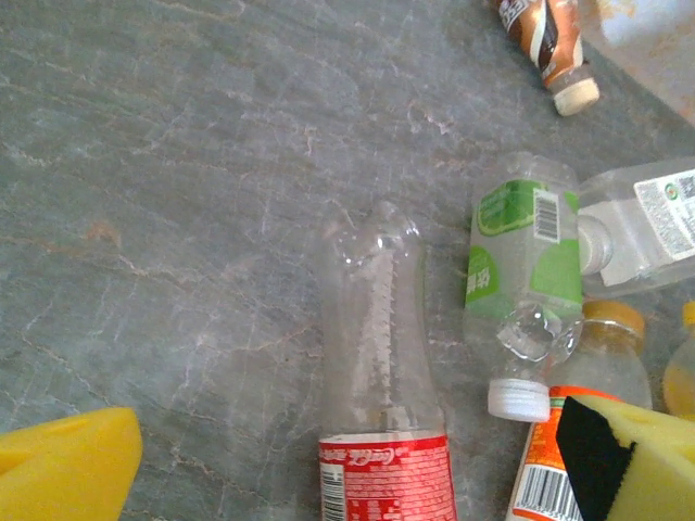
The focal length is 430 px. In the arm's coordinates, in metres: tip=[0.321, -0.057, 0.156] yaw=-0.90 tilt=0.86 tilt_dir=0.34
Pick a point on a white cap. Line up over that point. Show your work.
White cap: pixel (519, 401)
Spot straight below the gripper: (254, 419)
Error right in the image ≈ 0.134 m
Error up in the image ≈ 0.007 m
Image right, in the arm's axes = (cos(yaw), sin(yaw)) = (cos(-0.90), sin(-0.90)) = (0.622, -0.783)
Image up, in the arm's axes = (-sin(yaw), cos(yaw)) = (0.783, 0.622)
Move = error right × image right + error up × image up = 0.134 × (0.622, -0.783) + 0.007 × (0.783, 0.622) = (0.089, -0.101) m
New position = tip + move = (0.321, -0.057) + (0.089, -0.101) = (0.410, -0.158) m
Length of the move = √(0.089² + (-0.101)²) = 0.135 m
Lined up to begin with (within 0.02 m)? 0.135 ≥ 0.02, so no
